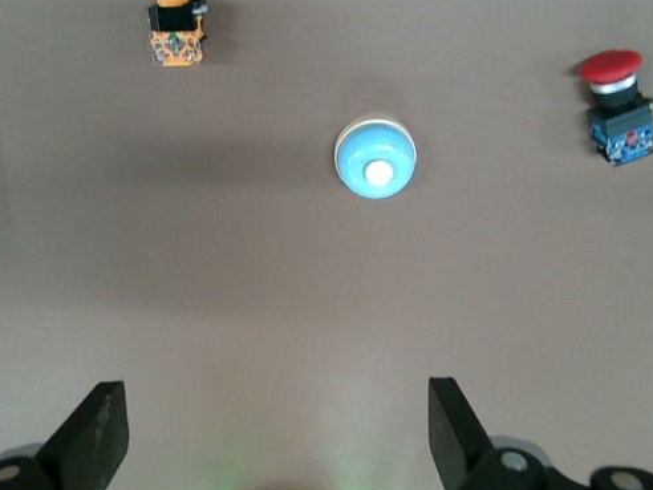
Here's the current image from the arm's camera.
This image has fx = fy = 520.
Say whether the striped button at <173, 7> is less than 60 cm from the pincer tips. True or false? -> True.
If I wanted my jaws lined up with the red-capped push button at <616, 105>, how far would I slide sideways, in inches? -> Right 9.1 in.
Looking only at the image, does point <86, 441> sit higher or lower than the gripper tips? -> Lower.
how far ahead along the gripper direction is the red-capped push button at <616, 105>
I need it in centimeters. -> 21.2 cm.
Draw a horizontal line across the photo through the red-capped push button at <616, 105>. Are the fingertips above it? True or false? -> False.
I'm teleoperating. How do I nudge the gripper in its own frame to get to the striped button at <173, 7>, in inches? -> Left 3.1 in; up 6.6 in; forward 7.9 in.
